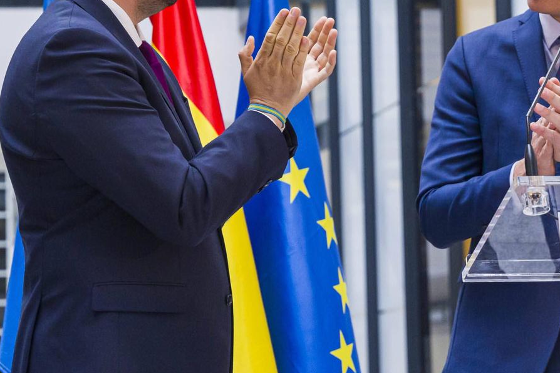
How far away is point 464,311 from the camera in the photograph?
2.47m

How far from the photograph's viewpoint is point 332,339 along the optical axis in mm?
3513

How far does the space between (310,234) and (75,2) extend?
152 cm

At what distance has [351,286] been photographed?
909cm

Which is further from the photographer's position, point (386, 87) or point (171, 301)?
point (386, 87)

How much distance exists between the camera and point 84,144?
1956mm

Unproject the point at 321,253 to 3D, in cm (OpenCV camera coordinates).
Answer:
(11, 18, 355)

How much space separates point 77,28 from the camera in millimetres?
2036

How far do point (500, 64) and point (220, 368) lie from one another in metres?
0.87

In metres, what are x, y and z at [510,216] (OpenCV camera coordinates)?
(0.34, 0.04, 1.98)

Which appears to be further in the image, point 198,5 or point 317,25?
point 198,5

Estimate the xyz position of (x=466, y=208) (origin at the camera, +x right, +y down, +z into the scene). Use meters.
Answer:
(0.34, 0.04, 2.42)

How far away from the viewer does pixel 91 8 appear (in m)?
2.16

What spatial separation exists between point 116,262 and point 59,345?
15 cm

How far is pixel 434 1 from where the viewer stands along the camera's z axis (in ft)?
24.9

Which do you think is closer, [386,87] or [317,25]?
[317,25]

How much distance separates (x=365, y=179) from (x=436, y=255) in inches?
48.5

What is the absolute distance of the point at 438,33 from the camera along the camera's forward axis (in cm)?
756

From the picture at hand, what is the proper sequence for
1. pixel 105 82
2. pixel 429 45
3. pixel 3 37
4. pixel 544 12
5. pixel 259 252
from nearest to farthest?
1. pixel 105 82
2. pixel 544 12
3. pixel 259 252
4. pixel 429 45
5. pixel 3 37

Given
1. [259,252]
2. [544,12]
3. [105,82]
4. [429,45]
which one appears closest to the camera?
[105,82]

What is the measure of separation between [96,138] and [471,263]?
0.60 meters

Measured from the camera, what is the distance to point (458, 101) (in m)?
2.59

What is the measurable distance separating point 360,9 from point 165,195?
22.7ft
